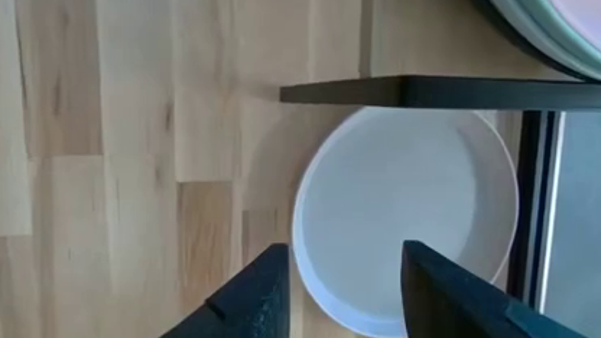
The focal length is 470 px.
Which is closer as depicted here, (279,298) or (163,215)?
(279,298)

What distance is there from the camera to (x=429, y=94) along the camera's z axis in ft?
0.516

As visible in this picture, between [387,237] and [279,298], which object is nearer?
[279,298]

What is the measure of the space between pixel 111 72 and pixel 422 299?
26.4 cm

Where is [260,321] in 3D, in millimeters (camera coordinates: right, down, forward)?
(-6, 22, 67)

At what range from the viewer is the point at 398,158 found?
35.8 cm

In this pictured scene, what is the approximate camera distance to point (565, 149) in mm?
422

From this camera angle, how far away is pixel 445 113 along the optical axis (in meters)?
0.362

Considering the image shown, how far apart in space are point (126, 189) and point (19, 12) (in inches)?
4.75

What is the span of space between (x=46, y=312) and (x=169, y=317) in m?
0.078

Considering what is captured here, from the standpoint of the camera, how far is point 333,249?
35.3 centimetres

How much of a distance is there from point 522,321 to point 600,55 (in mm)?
119

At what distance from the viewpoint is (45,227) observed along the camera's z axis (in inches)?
11.63

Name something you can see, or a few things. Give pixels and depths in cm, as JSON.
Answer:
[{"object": "white plate", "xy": [403, 217], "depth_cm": 36.6}]

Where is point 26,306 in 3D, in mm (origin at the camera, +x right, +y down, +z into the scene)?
(-176, 89, 299)

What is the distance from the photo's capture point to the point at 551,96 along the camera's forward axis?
0.173 m

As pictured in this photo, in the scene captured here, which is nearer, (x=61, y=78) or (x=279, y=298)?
(x=279, y=298)

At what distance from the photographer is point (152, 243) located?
0.316 metres
